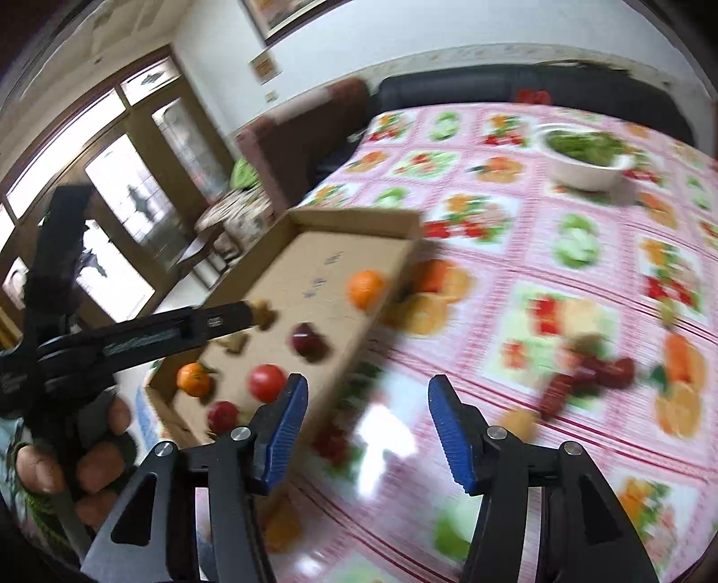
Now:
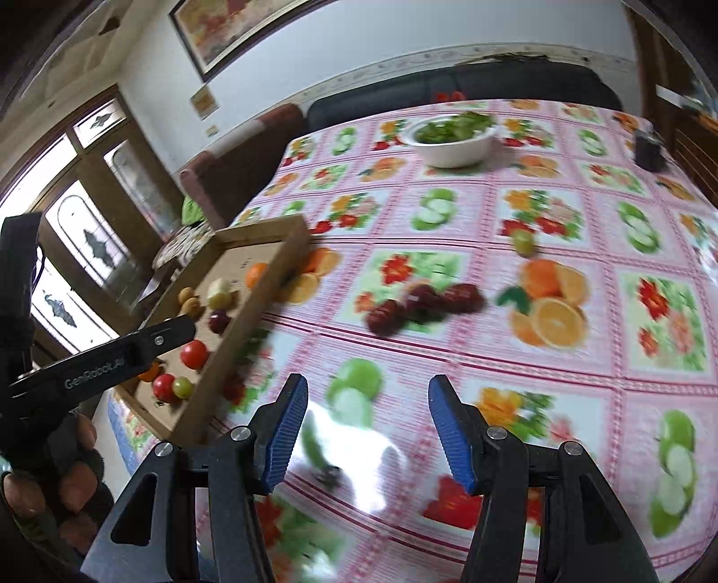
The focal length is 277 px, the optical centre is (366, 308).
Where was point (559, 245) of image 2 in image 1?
[690, 319]
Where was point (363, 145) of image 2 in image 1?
[469, 136]
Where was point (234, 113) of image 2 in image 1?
[298, 80]
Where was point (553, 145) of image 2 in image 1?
[668, 187]
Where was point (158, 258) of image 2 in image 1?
[203, 219]
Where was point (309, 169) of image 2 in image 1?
[403, 151]
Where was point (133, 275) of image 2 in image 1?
[174, 233]
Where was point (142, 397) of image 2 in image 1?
[184, 411]
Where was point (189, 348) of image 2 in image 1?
[262, 374]
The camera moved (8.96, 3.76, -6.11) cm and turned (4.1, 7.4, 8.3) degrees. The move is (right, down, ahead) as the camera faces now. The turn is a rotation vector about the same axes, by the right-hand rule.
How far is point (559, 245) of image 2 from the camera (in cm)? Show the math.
In image 1: (690, 319)
Lens distortion: too large to triangulate
Depth: about 20.7 cm
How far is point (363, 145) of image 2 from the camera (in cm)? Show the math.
In image 1: (469, 136)
Lens distortion: too large to triangulate
Depth: about 48.5 cm
